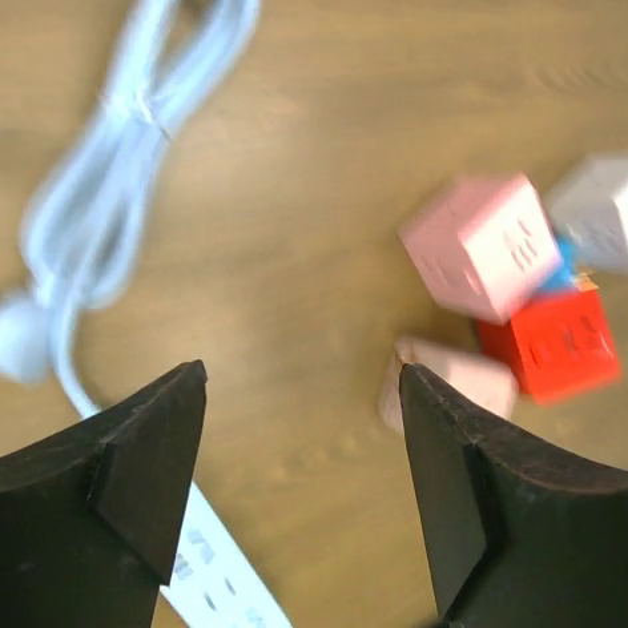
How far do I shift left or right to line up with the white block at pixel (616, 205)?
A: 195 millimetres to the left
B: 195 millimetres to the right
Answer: B
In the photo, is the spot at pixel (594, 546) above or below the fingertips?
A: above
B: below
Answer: B
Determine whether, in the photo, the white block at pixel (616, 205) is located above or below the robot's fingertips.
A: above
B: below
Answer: A
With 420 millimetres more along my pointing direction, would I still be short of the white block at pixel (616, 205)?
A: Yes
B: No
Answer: B
